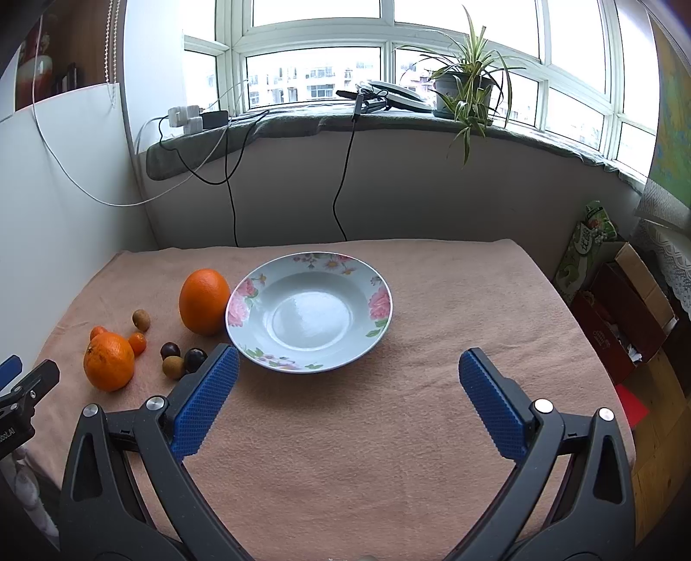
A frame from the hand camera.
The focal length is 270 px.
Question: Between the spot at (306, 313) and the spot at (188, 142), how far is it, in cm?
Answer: About 45.6 cm, straight-line.

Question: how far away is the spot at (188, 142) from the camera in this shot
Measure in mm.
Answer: The depth is 441 mm.

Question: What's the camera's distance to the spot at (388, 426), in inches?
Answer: The spot at (388, 426) sits about 7.6 in away.

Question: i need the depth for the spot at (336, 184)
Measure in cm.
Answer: Roughly 50.9 cm from the viewpoint.

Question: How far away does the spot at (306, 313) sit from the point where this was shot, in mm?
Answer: It's 302 mm away.

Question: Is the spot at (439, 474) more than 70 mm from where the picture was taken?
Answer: Yes

